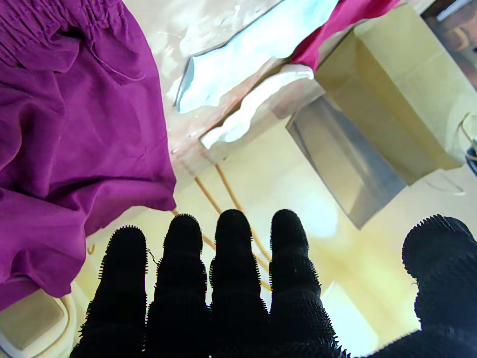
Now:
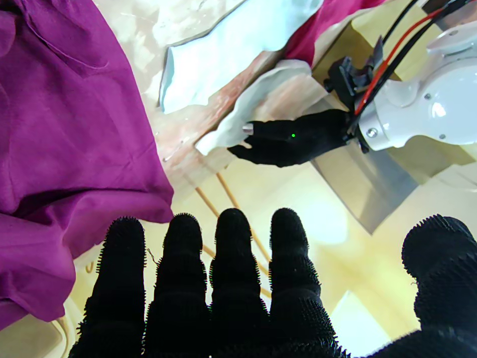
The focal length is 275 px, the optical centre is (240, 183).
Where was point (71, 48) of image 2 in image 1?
[119, 65]
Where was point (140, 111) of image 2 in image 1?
[159, 111]
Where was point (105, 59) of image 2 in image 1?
[143, 72]
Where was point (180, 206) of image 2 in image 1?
[180, 194]
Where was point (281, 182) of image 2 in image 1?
[276, 176]
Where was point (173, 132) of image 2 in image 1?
[184, 128]
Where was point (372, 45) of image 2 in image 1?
[371, 51]
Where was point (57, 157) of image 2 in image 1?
[85, 150]
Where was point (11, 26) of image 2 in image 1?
[76, 49]
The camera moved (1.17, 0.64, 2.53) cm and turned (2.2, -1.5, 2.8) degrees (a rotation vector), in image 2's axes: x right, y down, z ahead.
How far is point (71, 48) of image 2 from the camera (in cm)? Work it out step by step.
In image 1: (119, 65)
Lens distortion: small
With the camera's turn undone = (119, 65) rotated by (-2.2, 1.5, -2.8) degrees = (124, 84)
Shift in x = 124 - 71 = 53 px
Pixels from centre = 124 - 240 = -116 px
Depth = (focal length · move right - pixels from centre · move ahead) / shift = (275 · 1.17 - (-116) · 2.53) / 53 = (321.75 - (-293.48)) / 53 = 615.23 / 53 = 11.6 cm
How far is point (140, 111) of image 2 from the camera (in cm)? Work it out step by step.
In image 1: (159, 111)
Lens distortion: small
With the camera's turn undone = (159, 111) rotated by (-2.2, 1.5, -2.8) degrees = (164, 126)
Shift in x = 164 - 140 = 24 px
Pixels from centre = 164 - 240 = -76 px
Depth = (focal length · move right - pixels from centre · move ahead) / shift = (275 · 1.17 - (-76) · 2.53) / 24 = (321.75 - (-192.28)) / 24 = 514.03 / 24 = 21.4 cm
